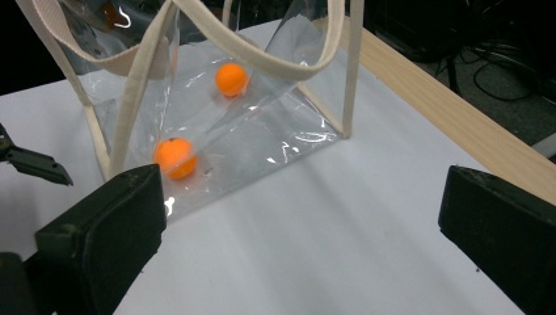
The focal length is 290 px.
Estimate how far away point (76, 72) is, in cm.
31.5
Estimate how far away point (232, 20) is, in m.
0.381
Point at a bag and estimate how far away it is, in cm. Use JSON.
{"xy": [215, 100], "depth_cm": 36.6}
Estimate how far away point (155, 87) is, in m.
0.186
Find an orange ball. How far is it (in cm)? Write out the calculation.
Location: (172, 156)
Edge pixels: (167, 139), (181, 177)
Size in pixels = √((181 - 167)² + (177 - 139)²) = 40 px
Physical size ≈ 4.1 cm
Depth = focal length × physical size / size in pixels = 290 × 4.1 / 40 = 29.7 cm
